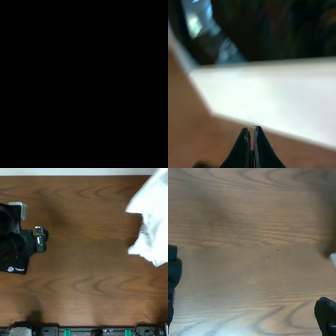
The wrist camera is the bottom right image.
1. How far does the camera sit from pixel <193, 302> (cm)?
~36.6 centimeters
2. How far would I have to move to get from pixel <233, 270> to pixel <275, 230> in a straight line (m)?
~0.182 meters
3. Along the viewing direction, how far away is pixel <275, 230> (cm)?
~48.1 centimeters
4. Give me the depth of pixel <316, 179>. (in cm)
~58.6 centimeters
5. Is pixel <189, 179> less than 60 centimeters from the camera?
yes
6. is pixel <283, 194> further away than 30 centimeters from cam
yes
